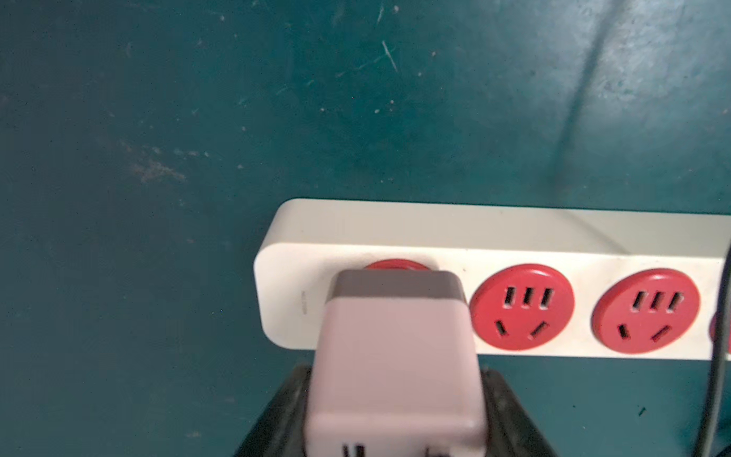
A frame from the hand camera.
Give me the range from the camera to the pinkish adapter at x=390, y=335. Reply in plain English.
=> Around 0.090 m.
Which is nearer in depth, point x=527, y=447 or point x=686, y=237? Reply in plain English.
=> That's point x=527, y=447.
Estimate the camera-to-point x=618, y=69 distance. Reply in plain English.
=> It's about 0.101 m away.
